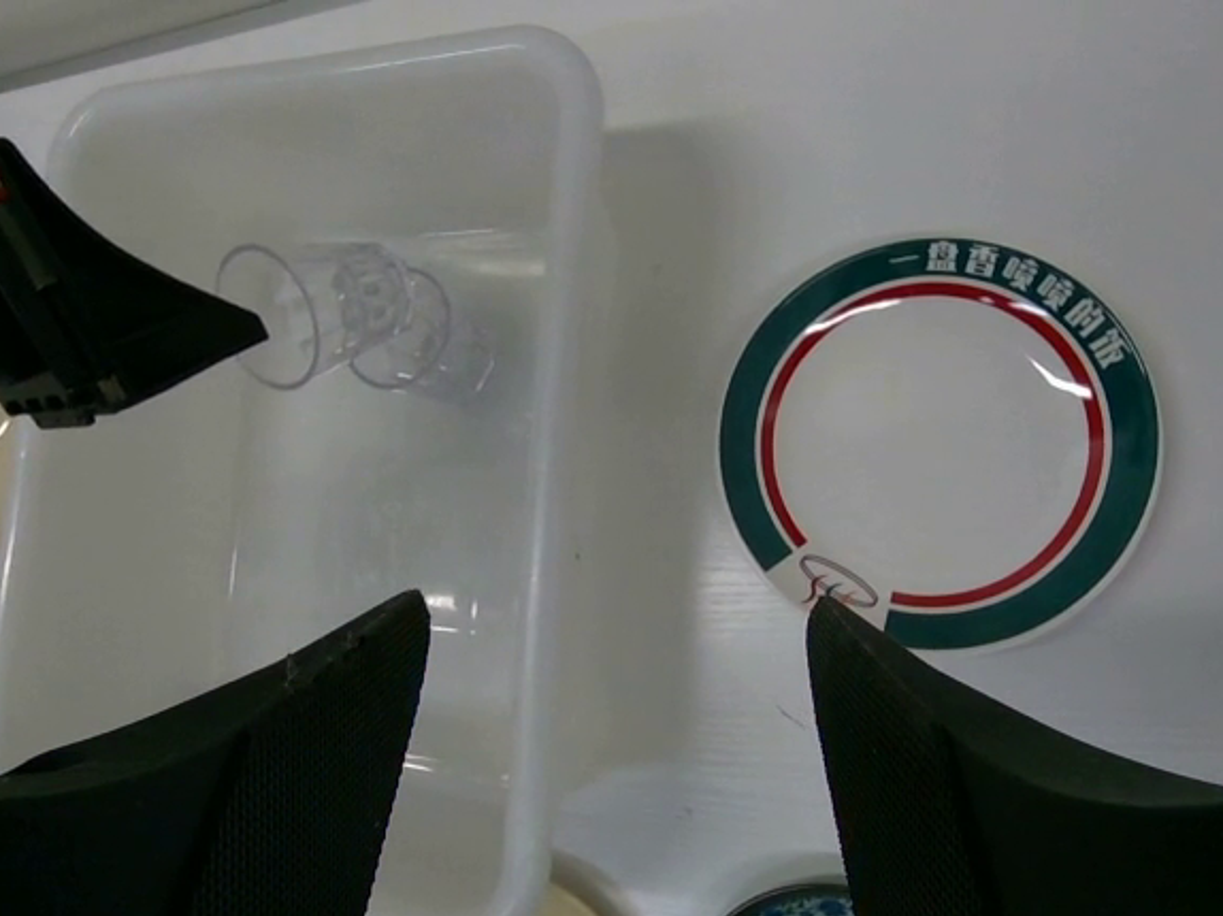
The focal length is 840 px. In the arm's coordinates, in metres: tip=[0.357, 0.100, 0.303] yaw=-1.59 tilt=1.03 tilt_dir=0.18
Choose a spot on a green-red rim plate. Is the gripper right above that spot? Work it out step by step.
Green-red rim plate: pixel (938, 439)
Where the gripper would land: (816, 615)
Gap right in the image ≈ 0.060 m
Gap up in the image ≈ 0.085 m
Image right, in the arm's axes = (cos(yaw), sin(yaw)) = (cos(-1.59), sin(-1.59)) = (-0.019, -1.000)
Image up, in the arm's axes = (-sin(yaw), cos(yaw)) = (1.000, -0.019)
Move = gap right * image right + gap up * image up = 0.060 * (-0.019, -1.000) + 0.085 * (1.000, -0.019) = (0.084, -0.062) m
Target = tip + move = (0.357, 0.100) + (0.084, -0.062) = (0.441, 0.038) m
Distance to move = sqrt(0.084^2 + (-0.062)^2) = 0.104 m
Lined up (within 0.02 m)? 0.104 >= 0.02, so no
